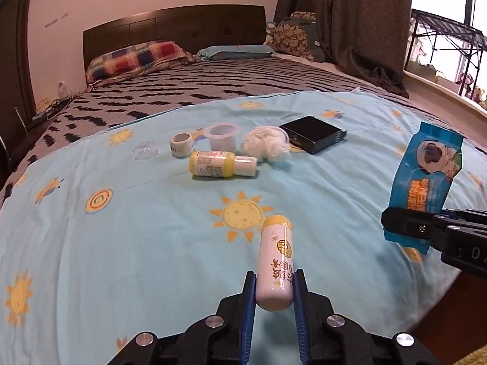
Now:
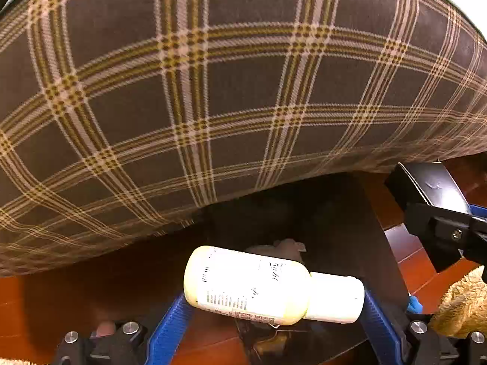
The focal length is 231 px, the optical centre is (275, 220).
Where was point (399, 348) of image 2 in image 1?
on the gripper
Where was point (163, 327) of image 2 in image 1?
on the gripper
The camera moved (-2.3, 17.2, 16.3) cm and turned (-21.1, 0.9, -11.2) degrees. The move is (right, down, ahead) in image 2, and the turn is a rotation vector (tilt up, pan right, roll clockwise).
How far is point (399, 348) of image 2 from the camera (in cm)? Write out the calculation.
Same point in image 1: it moves with the camera, so can't triangulate
Depth by eye ≈ 6.1 cm
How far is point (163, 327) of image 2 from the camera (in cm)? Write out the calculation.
Same point in image 1: it moves with the camera, so can't triangulate
Depth by eye ≈ 7.0 cm
